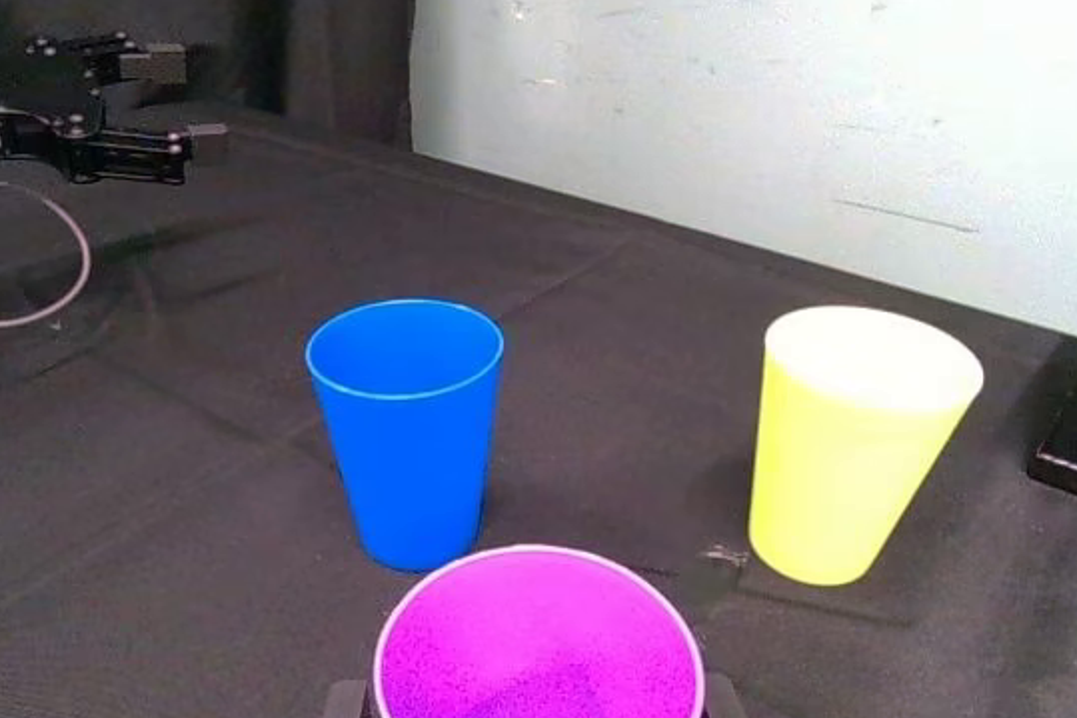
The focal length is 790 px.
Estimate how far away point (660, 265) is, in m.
0.49
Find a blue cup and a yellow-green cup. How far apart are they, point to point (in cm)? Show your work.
Blue cup: at (402, 369), depth ≈ 29.1 cm
Yellow-green cup: at (824, 431), depth ≈ 23.5 cm
Difference across the image ≈ 13.4 cm
Depth difference = 29.1 - 23.5 = 5.6 cm
Total distance = sqrt(difference across the image^2 + depth difference^2) = sqrt(13.4^2 + 5.6^2) = 14.5 cm
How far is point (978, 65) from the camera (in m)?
0.60
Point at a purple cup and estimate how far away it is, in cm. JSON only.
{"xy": [540, 675], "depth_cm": 19.7}
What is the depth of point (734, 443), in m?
0.35
